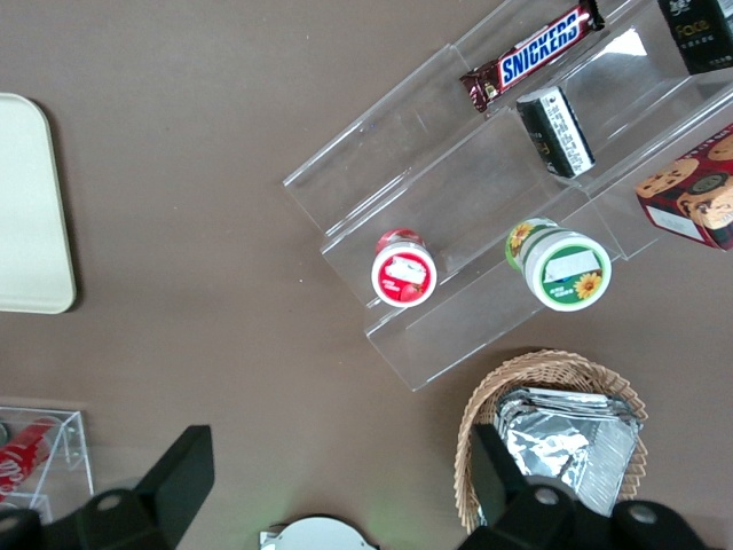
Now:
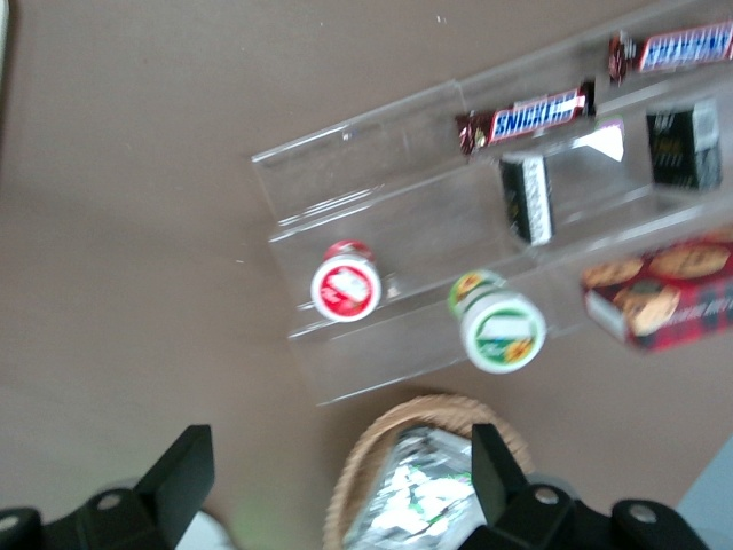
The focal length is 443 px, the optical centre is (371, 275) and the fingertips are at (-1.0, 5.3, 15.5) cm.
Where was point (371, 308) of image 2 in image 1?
[433, 286]
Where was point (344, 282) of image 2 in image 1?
[400, 269]
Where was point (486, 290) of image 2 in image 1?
[539, 235]
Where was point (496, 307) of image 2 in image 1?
[553, 248]
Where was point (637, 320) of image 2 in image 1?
[708, 215]
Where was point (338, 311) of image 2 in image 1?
[403, 298]
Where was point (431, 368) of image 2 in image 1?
[510, 327]
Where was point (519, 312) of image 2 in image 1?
[578, 246]
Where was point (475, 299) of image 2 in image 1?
[531, 247]
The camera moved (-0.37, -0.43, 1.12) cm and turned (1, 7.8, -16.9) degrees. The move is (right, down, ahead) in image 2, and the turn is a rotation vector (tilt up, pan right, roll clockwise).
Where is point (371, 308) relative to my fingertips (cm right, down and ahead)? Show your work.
In image 1: (433, 286)
Lens distortion: small
Without the rotation = (433, 286) rotated by (-1, -7.8, 16.9) degrees = (366, 302)
Parallax in y = 302 - 308 = -6 px, too small to triangulate
Depth ≈ 37.0 cm
Right of the camera = (x - centre x) * depth / focal length = (371 - 371) * 37.0 / 443 = 0.0 cm
Down from the camera = (y - centre y) * depth / focal length = (308 - 275) * 37.0 / 443 = 2.8 cm
From the fingertips = (right, down, depth) - fingertips = (0.0, 2.8, 37.0) - (-1.0, 5.3, 15.5) = (1.0, -2.5, 21.5) cm
Between the fingers? no
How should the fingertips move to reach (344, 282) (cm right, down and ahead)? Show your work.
In image 1: (400, 269)
Lens distortion: small
Without the rotation = (400, 269) rotated by (-1, -7.8, 16.9) degrees = (340, 276)
Parallax in y = 276 - 282 = -6 px, too small to triangulate
Depth ≈ 36.1 cm
Right of the camera = (x - centre x) * depth / focal length = (344 - 371) * 36.1 / 443 = -2.2 cm
Down from the camera = (y - centre y) * depth / focal length = (282 - 275) * 36.1 / 443 = 0.6 cm
From the fingertips = (right, down, depth) - fingertips = (-2.2, 0.6, 36.1) - (-1.0, 5.3, 15.5) = (-1.2, -4.7, 20.6) cm
Between the fingers? no
